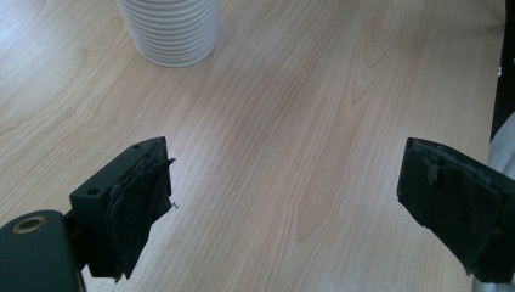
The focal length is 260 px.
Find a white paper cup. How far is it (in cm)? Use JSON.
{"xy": [173, 24], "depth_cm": 18.2}
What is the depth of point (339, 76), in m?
0.242
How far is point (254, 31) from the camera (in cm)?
24.8
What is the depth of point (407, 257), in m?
0.190
